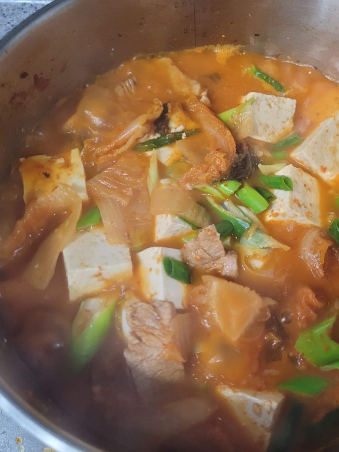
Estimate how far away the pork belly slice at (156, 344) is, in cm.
18.0
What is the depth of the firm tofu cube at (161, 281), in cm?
19.8
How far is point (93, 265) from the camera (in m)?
0.186
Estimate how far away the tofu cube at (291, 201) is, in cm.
21.3
